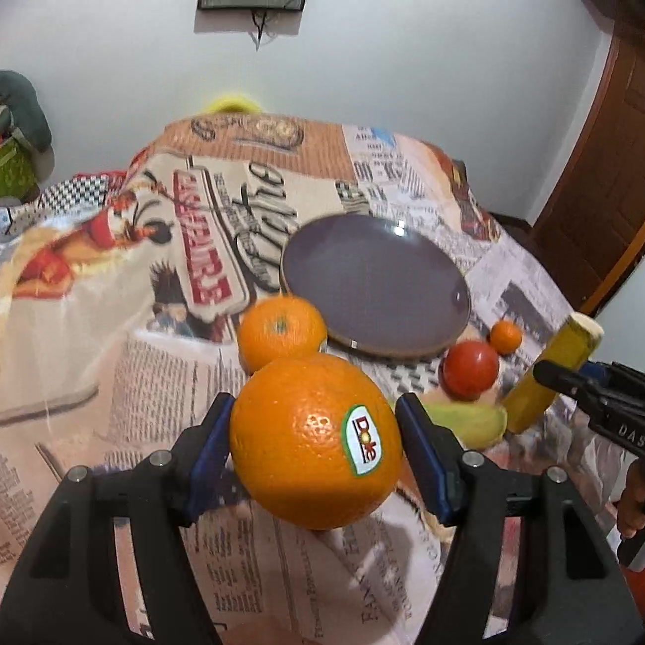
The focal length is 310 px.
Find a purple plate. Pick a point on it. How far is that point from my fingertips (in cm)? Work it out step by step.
Where the fingertips would meet: pixel (318, 399), depth: about 13.1 cm
Purple plate: pixel (387, 292), depth: about 29.7 cm
Ahead = object depth - fingertip depth = 29.7 - 13.1 = 16.6 cm
Right of the fingertips: about 6.9 cm
Down from the fingertips: about -6.2 cm
Distance = sqrt(ahead^2 + right^2 + down^2) = sqrt(16.6^2 + 6.9^2 + (-6.2)^2) = 19.0 cm
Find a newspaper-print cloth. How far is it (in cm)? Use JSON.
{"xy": [114, 321], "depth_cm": 21.4}
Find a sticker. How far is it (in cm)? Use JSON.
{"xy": [360, 433], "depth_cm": 8.3}
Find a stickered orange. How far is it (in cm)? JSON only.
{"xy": [316, 449], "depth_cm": 7.8}
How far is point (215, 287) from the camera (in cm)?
26.3
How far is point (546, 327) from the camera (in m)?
0.324
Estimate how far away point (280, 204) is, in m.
0.395
